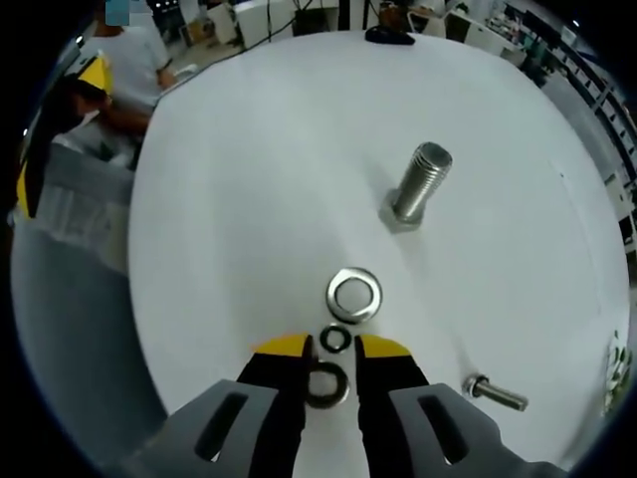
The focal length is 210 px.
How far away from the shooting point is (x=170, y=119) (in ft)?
0.665

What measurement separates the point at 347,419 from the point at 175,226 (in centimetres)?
19.7

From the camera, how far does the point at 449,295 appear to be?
0.123 metres

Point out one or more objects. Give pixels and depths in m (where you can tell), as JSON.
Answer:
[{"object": "small washer", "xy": [336, 339], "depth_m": 0.119}, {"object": "large washer", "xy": [354, 294], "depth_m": 0.127}, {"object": "small bolt", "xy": [494, 393]}, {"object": "large steel bolt", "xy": [417, 185], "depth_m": 0.094}]

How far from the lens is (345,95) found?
185mm

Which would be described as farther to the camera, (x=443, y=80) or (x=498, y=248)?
(x=443, y=80)

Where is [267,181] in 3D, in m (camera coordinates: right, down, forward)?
(-0.045, -0.048, 0.154)

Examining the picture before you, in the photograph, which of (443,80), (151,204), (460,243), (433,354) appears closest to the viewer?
(433,354)

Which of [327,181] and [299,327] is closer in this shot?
[299,327]

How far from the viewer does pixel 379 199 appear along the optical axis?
145mm

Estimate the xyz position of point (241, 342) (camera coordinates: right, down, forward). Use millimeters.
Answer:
(-55, 64, 120)

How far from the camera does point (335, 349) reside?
11.7 cm

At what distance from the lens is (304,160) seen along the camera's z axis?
158 millimetres

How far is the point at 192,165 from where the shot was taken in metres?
0.166

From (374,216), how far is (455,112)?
0.184m

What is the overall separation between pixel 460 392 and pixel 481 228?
127mm

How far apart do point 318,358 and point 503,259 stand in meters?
0.160

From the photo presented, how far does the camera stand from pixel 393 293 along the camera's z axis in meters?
0.126
